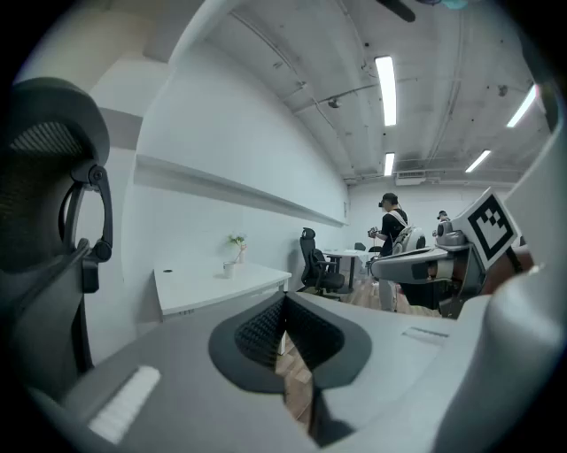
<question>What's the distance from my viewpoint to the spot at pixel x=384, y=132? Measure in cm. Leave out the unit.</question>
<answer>233</answer>
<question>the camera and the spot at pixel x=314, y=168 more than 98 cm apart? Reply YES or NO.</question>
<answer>YES</answer>
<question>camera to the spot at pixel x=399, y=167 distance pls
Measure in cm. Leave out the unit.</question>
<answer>343</answer>
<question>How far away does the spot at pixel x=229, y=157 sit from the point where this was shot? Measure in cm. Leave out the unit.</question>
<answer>103</answer>
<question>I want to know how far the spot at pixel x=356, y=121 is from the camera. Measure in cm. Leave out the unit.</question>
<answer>223</answer>
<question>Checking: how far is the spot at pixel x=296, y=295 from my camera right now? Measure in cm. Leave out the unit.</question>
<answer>10</answer>
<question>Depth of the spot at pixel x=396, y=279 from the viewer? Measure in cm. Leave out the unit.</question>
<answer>13</answer>
